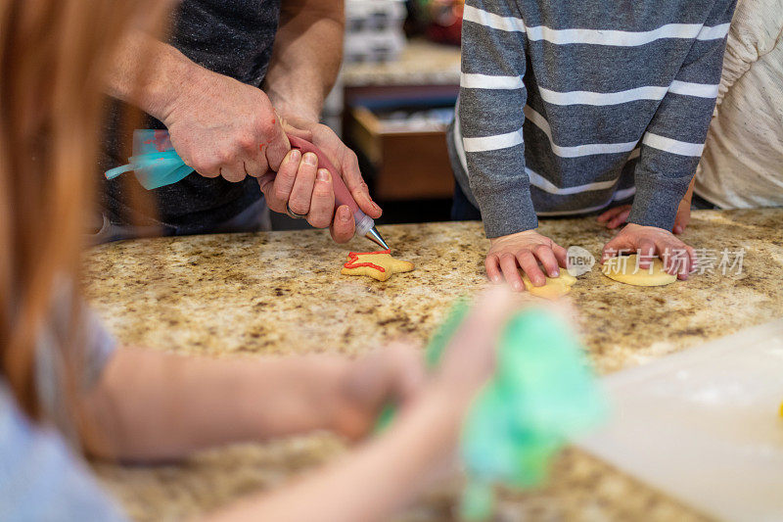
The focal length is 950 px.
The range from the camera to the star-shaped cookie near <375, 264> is 96.9 cm.
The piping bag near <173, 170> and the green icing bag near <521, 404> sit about 53.6 cm from each other.
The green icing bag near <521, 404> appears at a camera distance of 61.3 cm.
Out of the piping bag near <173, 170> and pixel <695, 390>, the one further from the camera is the piping bag near <173, 170>.
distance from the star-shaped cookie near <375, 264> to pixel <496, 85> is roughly 24.7 cm
